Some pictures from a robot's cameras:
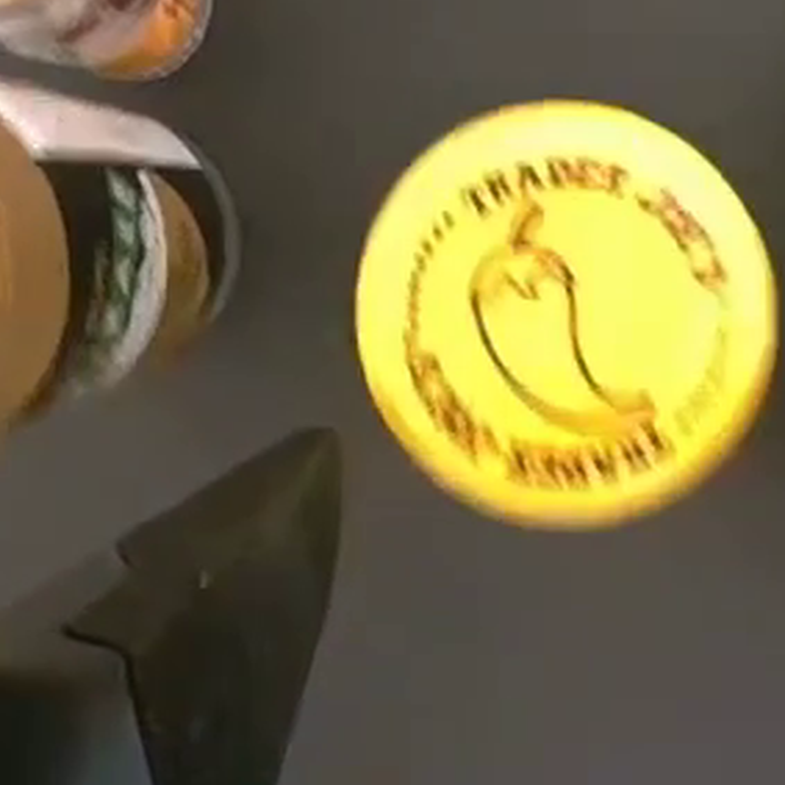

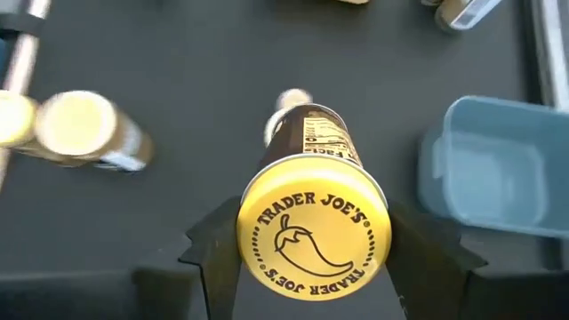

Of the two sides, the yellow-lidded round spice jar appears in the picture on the left.
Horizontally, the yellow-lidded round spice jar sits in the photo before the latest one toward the right.
